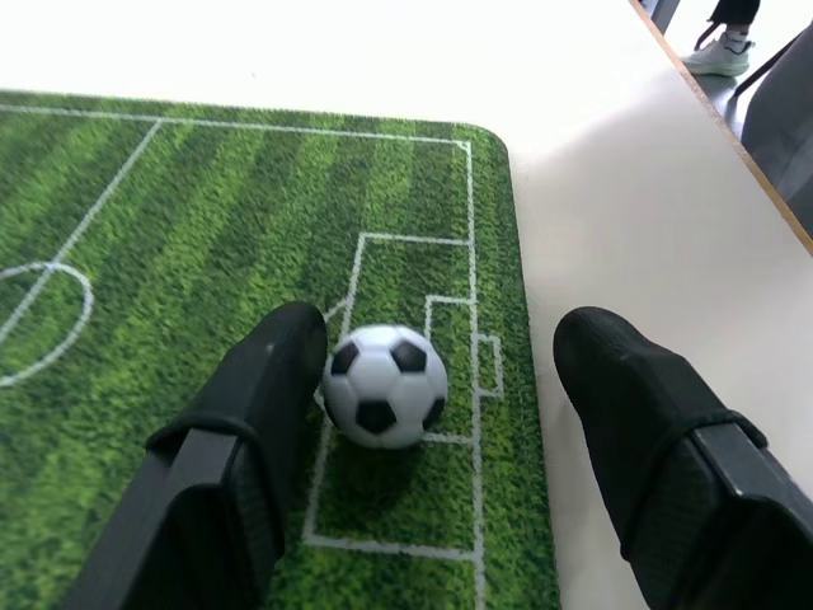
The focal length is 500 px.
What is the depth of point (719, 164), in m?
0.17
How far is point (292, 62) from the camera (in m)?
0.22
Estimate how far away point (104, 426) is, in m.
0.10
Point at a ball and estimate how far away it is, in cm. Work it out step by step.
Position in the image: (385, 384)
Edges: (322, 386), (447, 386)
Apparent size = 447 - 322 = 125 px
Real size ~ 2.4 cm
Depth = focal length * real size / apparent size = 500 * 2.4 / 125 = 9.6 cm
